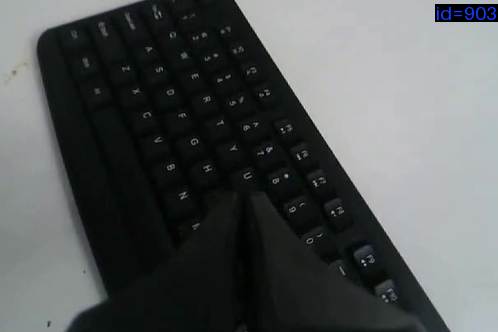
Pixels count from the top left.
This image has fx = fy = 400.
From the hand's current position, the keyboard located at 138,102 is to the left.
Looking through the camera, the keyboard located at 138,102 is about 25.1 cm away.
